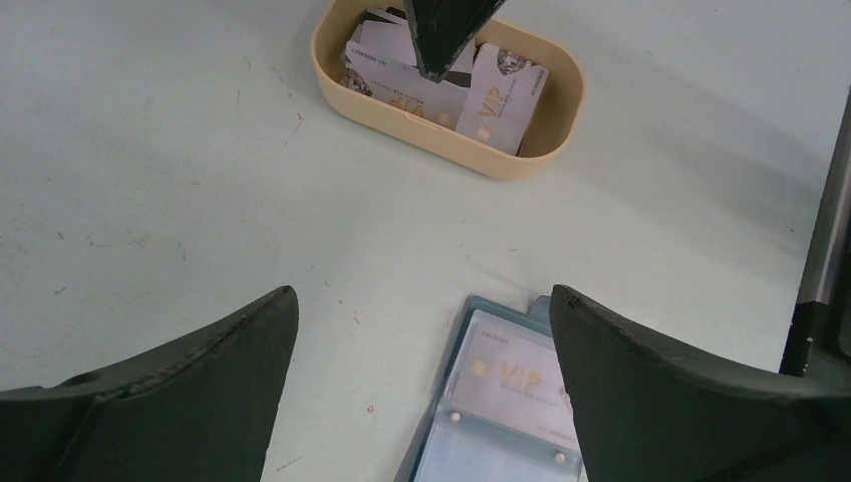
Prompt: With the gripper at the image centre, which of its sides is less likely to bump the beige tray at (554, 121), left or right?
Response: left

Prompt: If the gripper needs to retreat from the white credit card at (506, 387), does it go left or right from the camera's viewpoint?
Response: left

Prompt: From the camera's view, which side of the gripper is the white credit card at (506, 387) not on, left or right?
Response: left

